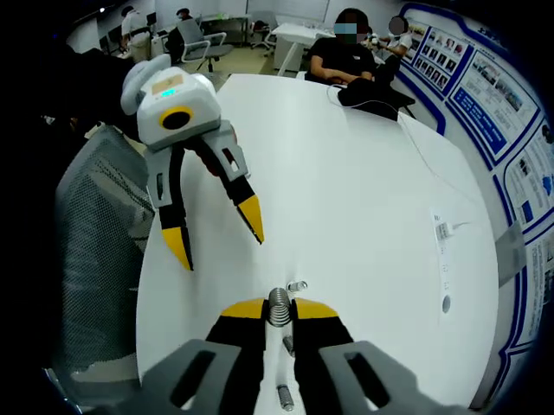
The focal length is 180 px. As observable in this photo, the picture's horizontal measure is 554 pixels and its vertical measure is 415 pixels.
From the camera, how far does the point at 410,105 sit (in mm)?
1945

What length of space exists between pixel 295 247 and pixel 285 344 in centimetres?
13.8

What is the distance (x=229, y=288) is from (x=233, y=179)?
146 mm

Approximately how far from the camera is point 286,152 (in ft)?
1.096

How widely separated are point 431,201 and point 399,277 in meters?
0.244

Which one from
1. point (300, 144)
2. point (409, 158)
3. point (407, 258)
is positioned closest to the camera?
point (407, 258)

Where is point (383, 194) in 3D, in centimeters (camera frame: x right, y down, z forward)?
(20.9, -3.8, 32.5)

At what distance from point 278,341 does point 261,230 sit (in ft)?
0.511

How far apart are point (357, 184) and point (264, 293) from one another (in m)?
0.254

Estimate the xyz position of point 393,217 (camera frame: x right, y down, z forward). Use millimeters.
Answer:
(219, 7, 305)

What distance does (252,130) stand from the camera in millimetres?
350

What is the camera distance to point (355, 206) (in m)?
0.303

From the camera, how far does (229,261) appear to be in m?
0.239

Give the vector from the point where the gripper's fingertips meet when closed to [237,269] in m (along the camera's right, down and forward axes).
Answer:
(-0.062, 0.014, 0.111)

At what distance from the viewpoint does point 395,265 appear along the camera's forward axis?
264 mm

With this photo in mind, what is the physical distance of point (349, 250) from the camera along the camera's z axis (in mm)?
267

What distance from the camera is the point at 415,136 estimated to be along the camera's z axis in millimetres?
465

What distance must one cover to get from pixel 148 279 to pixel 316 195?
0.991 feet

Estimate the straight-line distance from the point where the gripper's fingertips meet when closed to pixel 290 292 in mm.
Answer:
114

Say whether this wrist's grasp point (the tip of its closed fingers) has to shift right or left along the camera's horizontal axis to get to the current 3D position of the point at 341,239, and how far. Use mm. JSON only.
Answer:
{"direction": "right", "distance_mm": 92}

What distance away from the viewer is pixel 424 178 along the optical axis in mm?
375

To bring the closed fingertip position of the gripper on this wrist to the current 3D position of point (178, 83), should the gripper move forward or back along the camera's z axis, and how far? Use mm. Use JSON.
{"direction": "back", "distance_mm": 34}

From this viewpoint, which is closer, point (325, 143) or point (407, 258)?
point (407, 258)

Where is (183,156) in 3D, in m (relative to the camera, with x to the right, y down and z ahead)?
(-0.104, -0.062, 0.169)

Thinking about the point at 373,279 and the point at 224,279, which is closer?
the point at 224,279

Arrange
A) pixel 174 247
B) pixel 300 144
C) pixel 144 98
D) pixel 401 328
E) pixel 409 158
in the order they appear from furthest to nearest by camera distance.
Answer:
pixel 409 158, pixel 300 144, pixel 401 328, pixel 174 247, pixel 144 98

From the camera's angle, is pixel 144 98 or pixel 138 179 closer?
pixel 144 98
